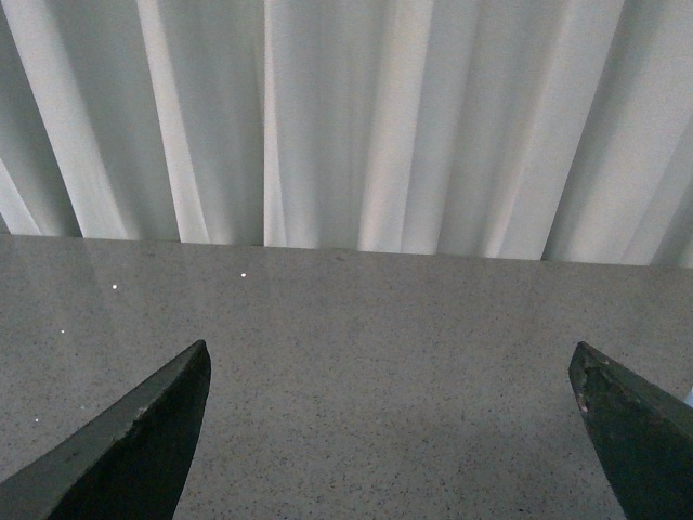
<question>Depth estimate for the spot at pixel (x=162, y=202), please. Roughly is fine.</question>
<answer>around 68 cm</answer>
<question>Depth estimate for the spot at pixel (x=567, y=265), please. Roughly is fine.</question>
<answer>around 67 cm</answer>
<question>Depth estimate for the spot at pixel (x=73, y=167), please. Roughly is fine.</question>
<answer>around 62 cm</answer>
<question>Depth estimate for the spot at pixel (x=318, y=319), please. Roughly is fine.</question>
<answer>around 54 cm</answer>
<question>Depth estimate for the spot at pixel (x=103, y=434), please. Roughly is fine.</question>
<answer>around 7 cm</answer>
